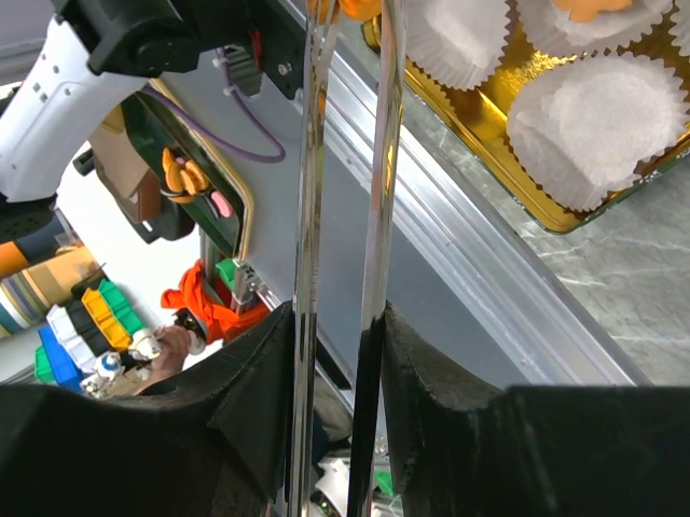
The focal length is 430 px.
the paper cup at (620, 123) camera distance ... 22 cm.
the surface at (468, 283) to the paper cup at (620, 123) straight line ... 19 cm.
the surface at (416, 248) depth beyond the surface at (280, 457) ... 29 cm.
